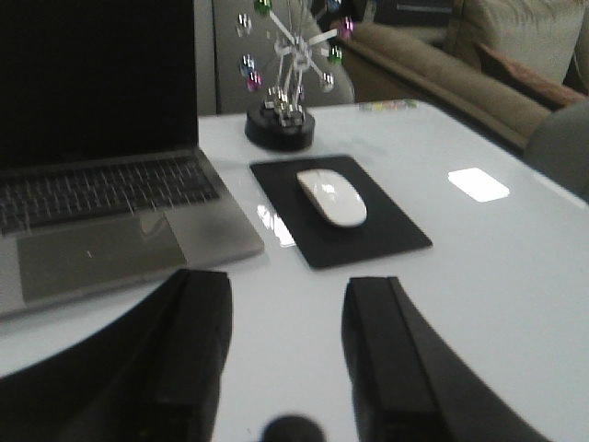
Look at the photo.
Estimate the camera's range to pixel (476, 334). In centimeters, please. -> 43.6 cm
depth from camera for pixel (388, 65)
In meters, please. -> 1.483 m
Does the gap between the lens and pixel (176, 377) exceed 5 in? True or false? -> false
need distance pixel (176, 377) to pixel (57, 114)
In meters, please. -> 0.514 m
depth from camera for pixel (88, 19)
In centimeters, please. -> 48.7 cm
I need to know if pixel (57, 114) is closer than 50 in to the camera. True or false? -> true
